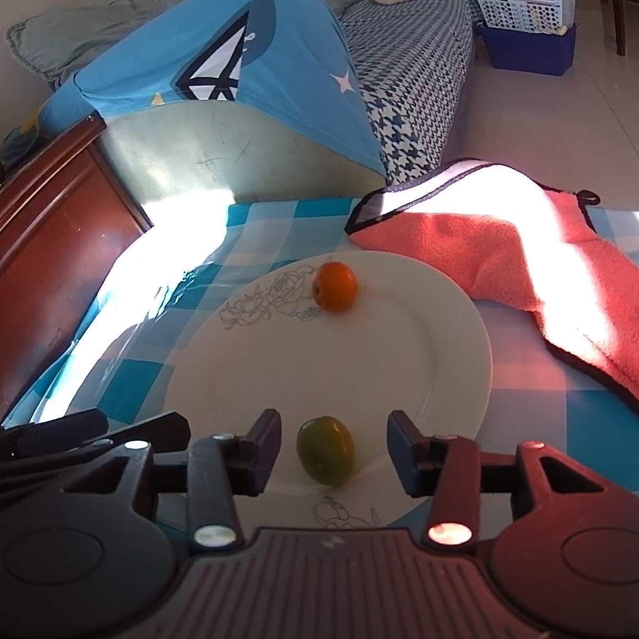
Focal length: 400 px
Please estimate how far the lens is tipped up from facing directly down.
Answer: 45°.
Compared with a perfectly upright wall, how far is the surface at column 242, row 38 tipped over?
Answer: 7°.
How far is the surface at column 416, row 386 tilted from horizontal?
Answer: 9°.
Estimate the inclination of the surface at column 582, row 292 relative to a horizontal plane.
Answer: 47°.
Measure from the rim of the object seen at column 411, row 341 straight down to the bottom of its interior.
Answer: 1.2 cm.
